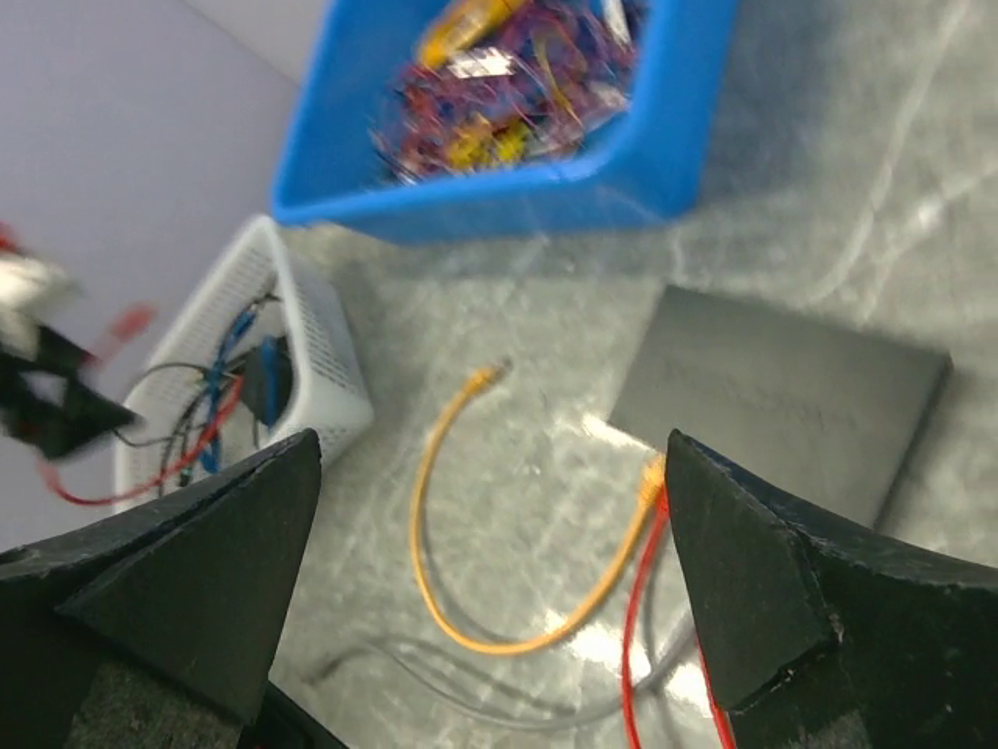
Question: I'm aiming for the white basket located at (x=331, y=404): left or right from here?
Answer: Left

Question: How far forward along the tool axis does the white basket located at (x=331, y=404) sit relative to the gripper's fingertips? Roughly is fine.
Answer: 23cm

